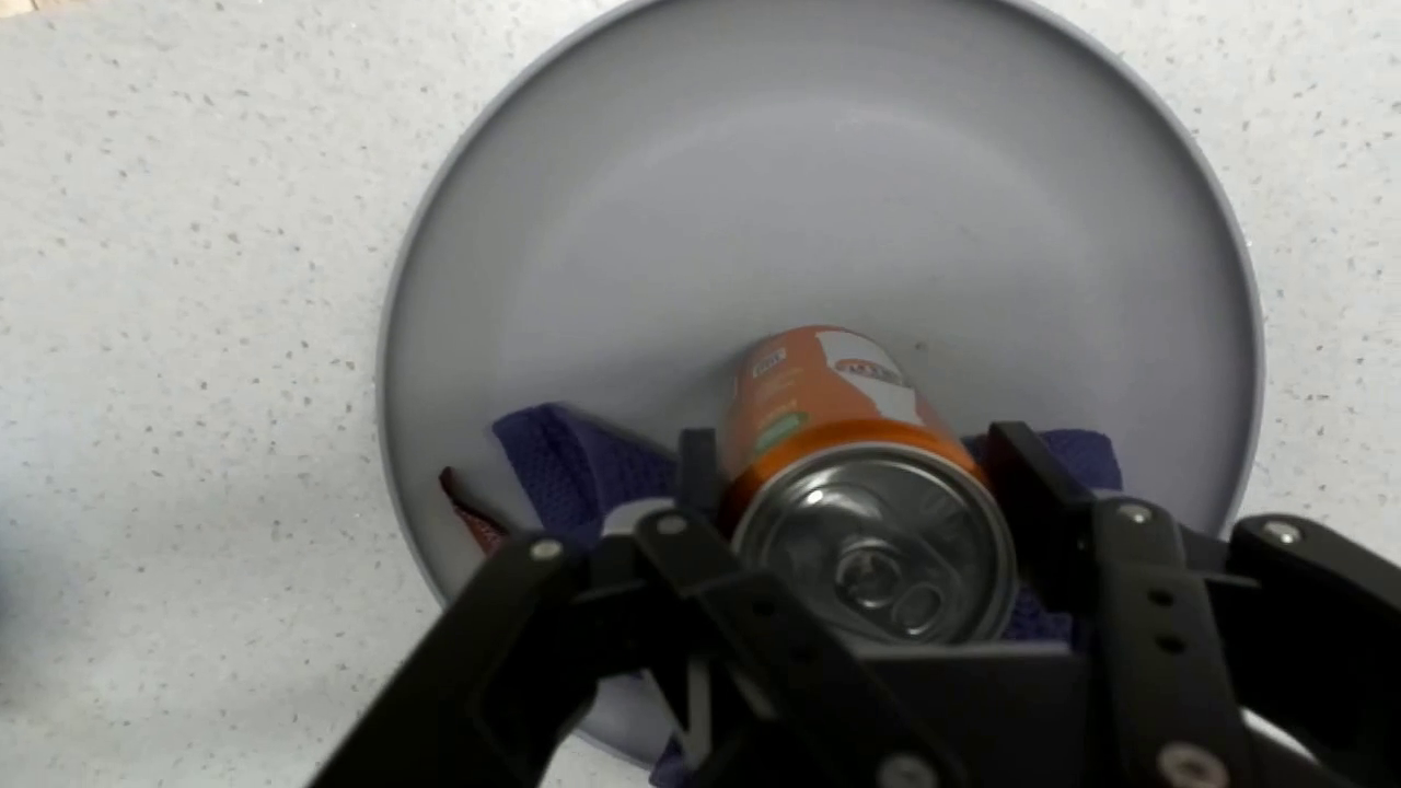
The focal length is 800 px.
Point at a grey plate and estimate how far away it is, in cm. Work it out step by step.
Location: (892, 167)
Edge pixels: (388, 312), (1240, 239)
Apparent size = sqrt((1240 - 388)**2 + (312 - 239)**2) = 855 px
True size ~ 24.4 cm
Depth = focal length * true size / apparent size = 800 * 24.4 / 855 = 22.8 cm
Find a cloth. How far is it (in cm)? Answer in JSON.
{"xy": [586, 468], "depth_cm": 25.4}
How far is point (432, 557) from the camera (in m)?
0.263
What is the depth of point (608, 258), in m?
0.244
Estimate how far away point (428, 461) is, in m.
0.257
